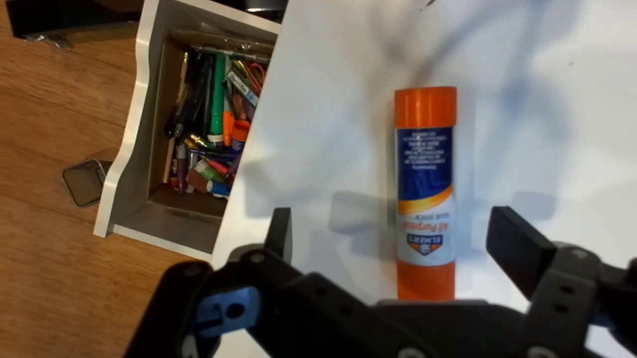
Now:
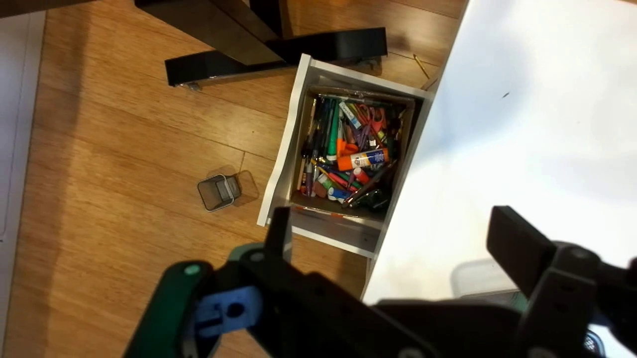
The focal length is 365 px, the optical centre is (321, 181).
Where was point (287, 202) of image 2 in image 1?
[146, 200]
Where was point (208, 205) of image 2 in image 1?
[80, 199]
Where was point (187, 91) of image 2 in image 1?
[52, 49]
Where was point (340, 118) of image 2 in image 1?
[224, 82]
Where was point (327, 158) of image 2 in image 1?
[209, 138]
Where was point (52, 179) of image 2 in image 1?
out of view
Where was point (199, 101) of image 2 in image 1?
[69, 63]
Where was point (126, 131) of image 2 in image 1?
out of view
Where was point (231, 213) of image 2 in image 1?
hidden
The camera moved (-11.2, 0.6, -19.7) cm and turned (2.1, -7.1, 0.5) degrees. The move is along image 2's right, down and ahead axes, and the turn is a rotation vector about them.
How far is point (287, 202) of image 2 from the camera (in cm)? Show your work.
In image 1: (146, 200)
Lens distortion: small
Corrected for the turn = (146, 200) rotated by (-2.1, 7.1, -0.5) degrees = (199, 213)
Disparity in x = 199 − 287 = -88 px
Pixels from centre = 199 − 321 = -122 px
Depth = (focal length × move right − pixels from centre × move ahead) ÷ disparity = (365 × (-11.2) − (-122) × (-19.7)) ÷ (-88) = (-4088 − 2403.4) ÷ (-88) = -6491.4 ÷ (-88) = 73.8 cm
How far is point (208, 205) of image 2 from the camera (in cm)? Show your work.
In image 1: (80, 199)
Lens distortion: small
Corrected for the turn = (80, 199) rotated by (-2.1, 7.1, -0.5) degrees = (140, 213)
Disparity in x = 140 − 208 = -68 px
Pixels from centre = 140 − 321 = -181 px
Depth = (focal length × move right − pixels from centre × move ahead) ÷ disparity = (365 × (-11.2) − (-181) × (-19.7)) ÷ (-68) = (-4088 − 3565.7) ÷ (-68) = -7653.7 ÷ (-68) = 112.6 cm
